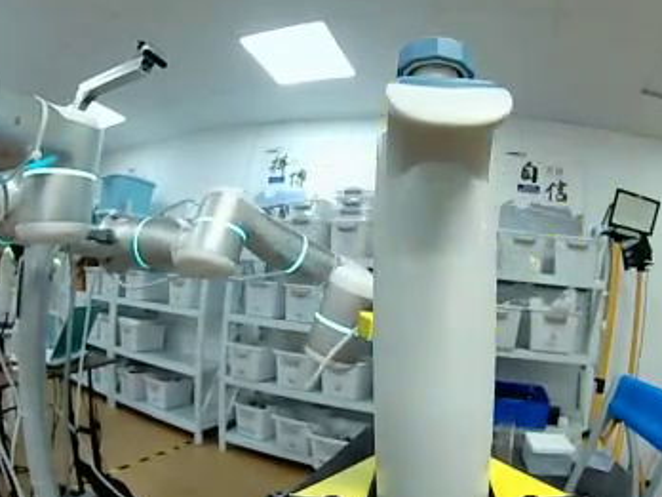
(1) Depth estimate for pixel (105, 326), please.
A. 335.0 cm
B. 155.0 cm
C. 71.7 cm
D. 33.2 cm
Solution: A
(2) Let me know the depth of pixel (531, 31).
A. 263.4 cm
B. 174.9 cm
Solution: B
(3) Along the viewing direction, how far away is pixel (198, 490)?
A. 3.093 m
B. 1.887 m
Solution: B
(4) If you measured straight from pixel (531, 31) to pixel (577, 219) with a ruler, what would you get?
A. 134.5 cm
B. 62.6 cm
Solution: A
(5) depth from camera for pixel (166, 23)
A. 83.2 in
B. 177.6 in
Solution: A
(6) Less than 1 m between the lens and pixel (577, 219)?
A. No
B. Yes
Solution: A
